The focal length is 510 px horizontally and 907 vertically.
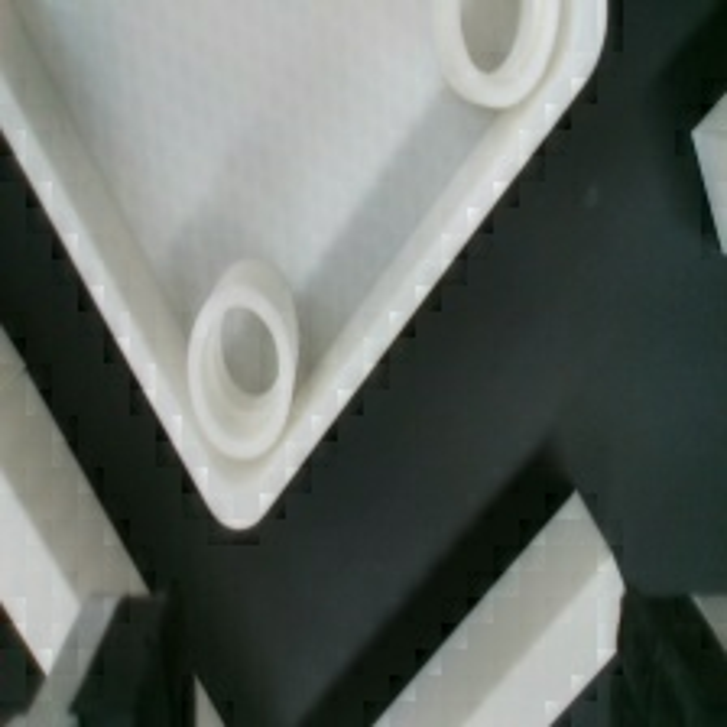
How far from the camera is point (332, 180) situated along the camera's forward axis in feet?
0.593

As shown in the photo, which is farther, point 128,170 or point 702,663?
point 128,170

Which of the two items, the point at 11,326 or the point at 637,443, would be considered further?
the point at 637,443

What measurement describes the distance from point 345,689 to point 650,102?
173 mm

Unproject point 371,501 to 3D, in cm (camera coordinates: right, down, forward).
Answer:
(0.1, 3.2, 20.2)

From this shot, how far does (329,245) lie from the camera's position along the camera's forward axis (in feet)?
0.606

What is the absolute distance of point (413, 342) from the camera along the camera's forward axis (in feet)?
0.630

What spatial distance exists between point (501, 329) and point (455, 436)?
0.029 m

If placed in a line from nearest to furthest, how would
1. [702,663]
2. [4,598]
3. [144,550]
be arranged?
[702,663], [4,598], [144,550]

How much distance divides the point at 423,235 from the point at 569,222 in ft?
0.183

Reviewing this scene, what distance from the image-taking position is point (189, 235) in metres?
0.182

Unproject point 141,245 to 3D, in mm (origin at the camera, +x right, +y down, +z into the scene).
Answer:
(-81, -22, 182)

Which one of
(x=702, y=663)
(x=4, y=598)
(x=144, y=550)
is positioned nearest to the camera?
(x=702, y=663)

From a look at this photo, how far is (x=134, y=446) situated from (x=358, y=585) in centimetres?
9.1

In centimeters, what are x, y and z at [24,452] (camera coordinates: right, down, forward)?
(-11.2, 1.7, 16.7)

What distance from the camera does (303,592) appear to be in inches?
8.15

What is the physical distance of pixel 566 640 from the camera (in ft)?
0.606

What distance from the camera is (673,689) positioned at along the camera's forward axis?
7.1cm

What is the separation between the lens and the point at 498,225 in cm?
18.6

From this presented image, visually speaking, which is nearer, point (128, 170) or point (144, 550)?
point (128, 170)

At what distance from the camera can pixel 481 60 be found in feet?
0.572

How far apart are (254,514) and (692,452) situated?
17.1 centimetres

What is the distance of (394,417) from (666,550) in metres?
0.118
